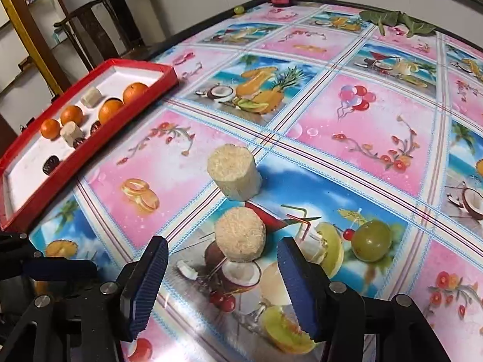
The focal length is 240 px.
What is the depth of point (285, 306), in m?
0.121
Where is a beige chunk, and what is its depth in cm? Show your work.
Position in the image: (239, 230)
Edge pixels: (240, 206), (240, 261)
Span in the image = 261 - 206 = 55 px
Physical span ≈ 3.3 cm
Distance from the camera = focal length · physical span / span in the image = 240 · 3.3 / 55 = 14.4 cm
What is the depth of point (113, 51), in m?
1.465
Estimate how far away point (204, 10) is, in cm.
149.3
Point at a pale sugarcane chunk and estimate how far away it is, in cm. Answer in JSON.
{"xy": [69, 132], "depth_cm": 26.5}
